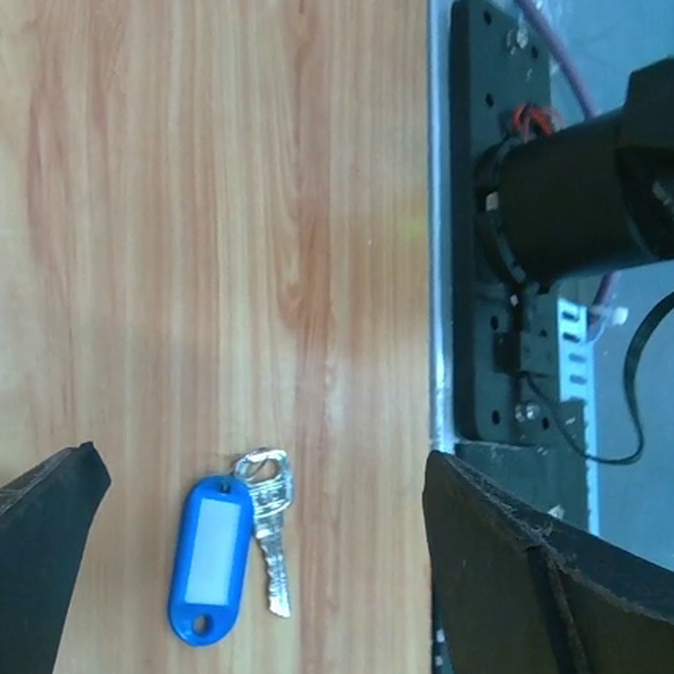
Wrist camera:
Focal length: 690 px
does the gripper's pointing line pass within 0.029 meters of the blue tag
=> No
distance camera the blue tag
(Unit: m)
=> 0.201
